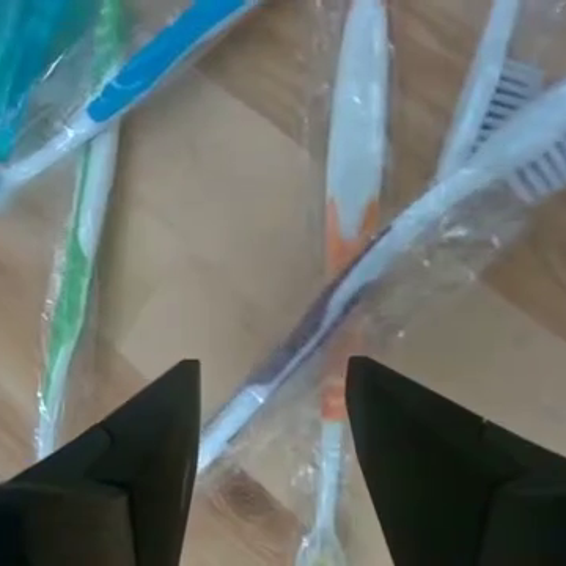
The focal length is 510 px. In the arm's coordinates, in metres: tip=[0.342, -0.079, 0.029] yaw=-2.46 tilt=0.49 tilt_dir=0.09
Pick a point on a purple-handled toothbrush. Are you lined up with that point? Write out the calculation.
Purple-handled toothbrush: at (293, 354)
Where the gripper would land: (304, 359)
Error right in the picture ≈ -0.003 m
Error up in the picture ≈ 0.001 m
Picture right, in the arm's axes = (cos(yaw), sin(yaw)) = (cos(-2.46), sin(-2.46)) = (-0.777, -0.630)
Picture up, in the arm's axes = (-sin(yaw), cos(yaw)) = (0.630, -0.777)
Move = error right × picture right + error up × picture up = -0.003 × (-0.777, -0.630) + 0.001 × (0.630, -0.777) = (0.003, 0.001) m
Goal = tip + move = (0.342, -0.079) + (0.003, 0.001) = (0.345, -0.078) m
Distance to move = √(0.003² + 0.001²) = 0.003 m
Lined up (within 0.02 m)? 0.003 < 0.02, so yes
